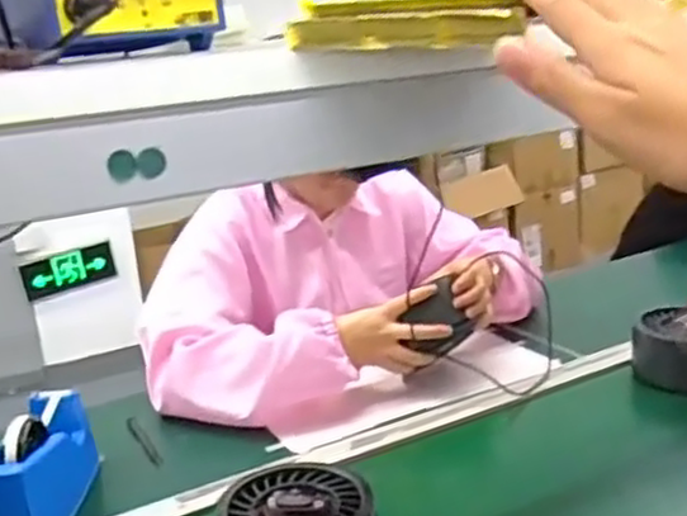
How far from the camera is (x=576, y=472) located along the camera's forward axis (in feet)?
3.789

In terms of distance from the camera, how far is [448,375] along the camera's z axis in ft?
3.613

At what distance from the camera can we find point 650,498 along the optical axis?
113.5 cm

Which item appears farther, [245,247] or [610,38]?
[245,247]

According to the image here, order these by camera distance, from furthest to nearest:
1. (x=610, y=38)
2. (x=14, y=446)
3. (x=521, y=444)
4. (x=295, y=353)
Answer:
(x=521, y=444)
(x=295, y=353)
(x=14, y=446)
(x=610, y=38)

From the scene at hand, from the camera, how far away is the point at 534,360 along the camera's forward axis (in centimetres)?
120.9

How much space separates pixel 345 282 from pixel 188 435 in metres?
0.366

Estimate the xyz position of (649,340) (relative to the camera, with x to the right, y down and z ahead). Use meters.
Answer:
(0.397, 0.107, 1.106)

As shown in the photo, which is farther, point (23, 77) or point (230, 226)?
point (230, 226)

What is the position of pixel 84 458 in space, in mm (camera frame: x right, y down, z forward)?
(-285, 220, 939)

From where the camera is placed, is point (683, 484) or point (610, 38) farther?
point (683, 484)

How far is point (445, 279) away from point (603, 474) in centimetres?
34.6

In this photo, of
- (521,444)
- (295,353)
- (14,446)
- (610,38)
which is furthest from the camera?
(521,444)

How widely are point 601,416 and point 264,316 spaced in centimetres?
48.3

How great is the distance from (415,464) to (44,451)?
0.520 m

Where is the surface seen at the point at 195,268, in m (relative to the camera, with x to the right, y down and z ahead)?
(-0.202, 0.014, 1.173)

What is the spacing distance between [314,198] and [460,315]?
0.310 meters

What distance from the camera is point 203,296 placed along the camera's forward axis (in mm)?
1162

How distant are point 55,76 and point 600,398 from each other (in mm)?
937

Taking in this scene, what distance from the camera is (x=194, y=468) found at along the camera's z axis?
100.1 cm

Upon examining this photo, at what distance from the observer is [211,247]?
1.179 m

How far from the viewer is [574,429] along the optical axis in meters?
1.154

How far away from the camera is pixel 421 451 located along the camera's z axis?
118.0 cm
